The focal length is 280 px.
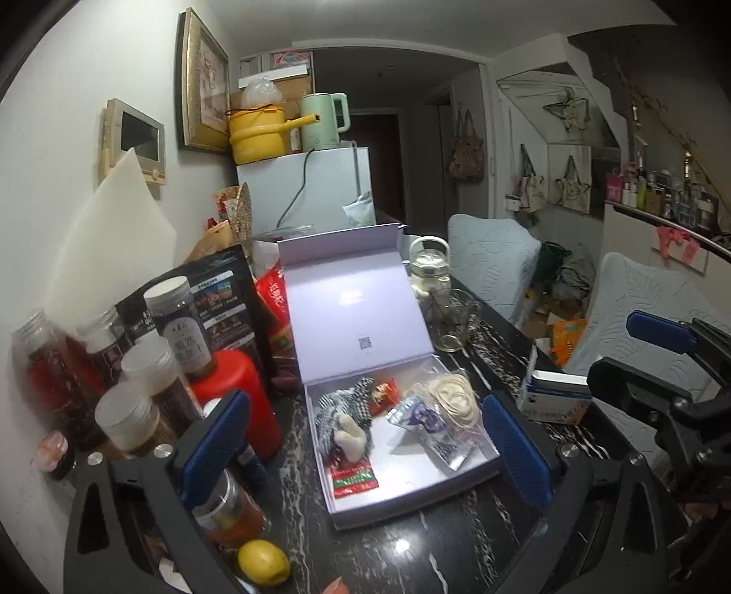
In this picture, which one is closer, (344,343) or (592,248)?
(344,343)

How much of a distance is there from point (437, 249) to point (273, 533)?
2.038ft

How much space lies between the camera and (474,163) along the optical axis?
6.283ft

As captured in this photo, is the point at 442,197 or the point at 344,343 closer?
the point at 344,343

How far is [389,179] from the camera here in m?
3.682

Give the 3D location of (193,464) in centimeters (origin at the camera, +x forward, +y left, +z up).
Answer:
(6.1, 5.0, -4.5)

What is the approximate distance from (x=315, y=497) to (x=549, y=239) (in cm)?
254.0

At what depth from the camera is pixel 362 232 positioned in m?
0.498

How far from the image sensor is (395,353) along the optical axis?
45.4 centimetres

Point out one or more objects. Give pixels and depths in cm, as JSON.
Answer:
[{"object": "open lavender box", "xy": [414, 496], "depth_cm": 25.5}, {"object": "teapot", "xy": [430, 265], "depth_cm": 59.3}, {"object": "white-blue carton", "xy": [553, 393], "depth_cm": 32.9}, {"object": "red packet", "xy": [354, 476], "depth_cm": 31.5}, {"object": "silver-purple pouch", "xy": [430, 425], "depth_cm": 33.4}, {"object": "checked cloth", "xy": [347, 402], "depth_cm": 38.7}]

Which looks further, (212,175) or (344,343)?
(212,175)

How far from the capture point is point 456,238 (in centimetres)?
93.0

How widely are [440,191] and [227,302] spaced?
3.203 metres

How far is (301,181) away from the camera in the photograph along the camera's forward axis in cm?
95.6

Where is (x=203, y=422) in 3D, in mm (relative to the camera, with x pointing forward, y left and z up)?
(79, 55, -39)

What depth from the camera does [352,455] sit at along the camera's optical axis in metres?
0.322

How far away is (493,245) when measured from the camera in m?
0.776

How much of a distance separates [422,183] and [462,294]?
327.3cm
